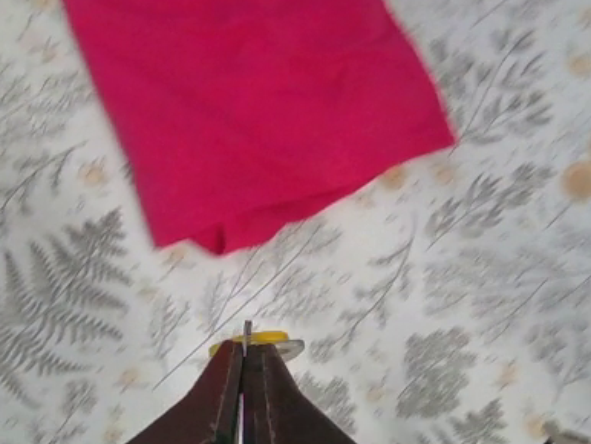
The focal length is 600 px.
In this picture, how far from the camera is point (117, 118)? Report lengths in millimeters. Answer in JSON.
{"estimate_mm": 406}

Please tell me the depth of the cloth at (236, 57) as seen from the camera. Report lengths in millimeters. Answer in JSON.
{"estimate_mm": 418}

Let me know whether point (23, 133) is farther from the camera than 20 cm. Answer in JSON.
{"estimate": true}

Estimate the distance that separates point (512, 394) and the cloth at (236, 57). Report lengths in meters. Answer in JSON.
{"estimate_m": 0.307}

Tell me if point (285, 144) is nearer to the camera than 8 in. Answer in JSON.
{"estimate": false}

